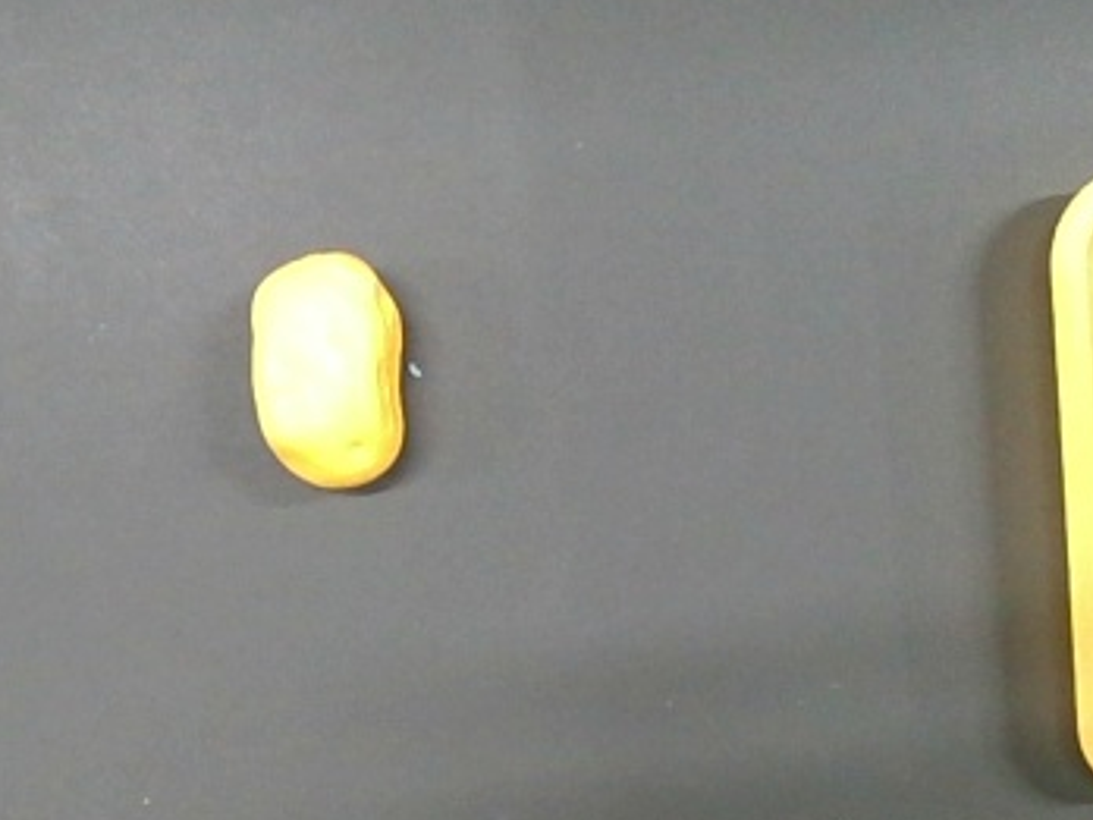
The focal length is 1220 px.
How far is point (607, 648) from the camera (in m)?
0.529
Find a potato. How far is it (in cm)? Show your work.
Pixel: (325, 315)
Edges: (323, 252), (331, 488)
Apparent size = √((331 - 323)² + (488 - 252)²) = 236 px
Real size ≈ 9.4 cm
Distance = focal length × real size / apparent size = 1220 × 9.4 / 236 = 48.6 cm
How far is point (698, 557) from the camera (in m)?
0.522
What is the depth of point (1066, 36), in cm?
49.0
